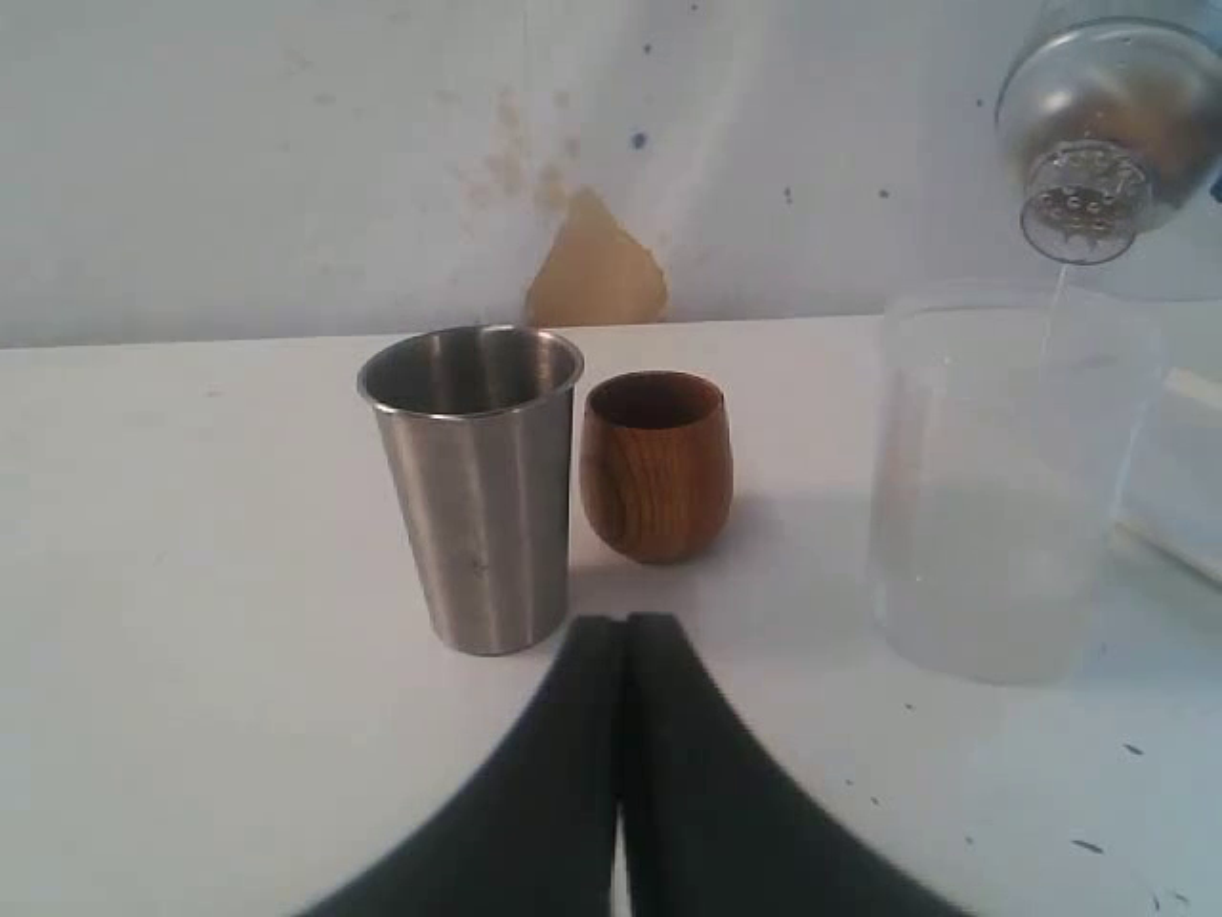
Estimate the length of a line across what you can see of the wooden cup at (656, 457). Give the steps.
Physical size ≈ 9.4 cm
Opposite edges: (656, 371), (656, 562)
Size in pixels = 562 − 371 = 191 px
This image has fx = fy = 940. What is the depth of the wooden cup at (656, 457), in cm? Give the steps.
Depth = focal length × physical size / size in pixels = 940 × 9.4 / 191 = 46.3 cm
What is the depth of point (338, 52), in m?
0.648
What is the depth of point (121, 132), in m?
0.672
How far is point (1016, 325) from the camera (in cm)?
36.6
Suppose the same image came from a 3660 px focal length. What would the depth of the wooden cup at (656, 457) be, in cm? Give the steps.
Depth = focal length × physical size / size in pixels = 3660 × 9.4 / 191 = 180.1 cm
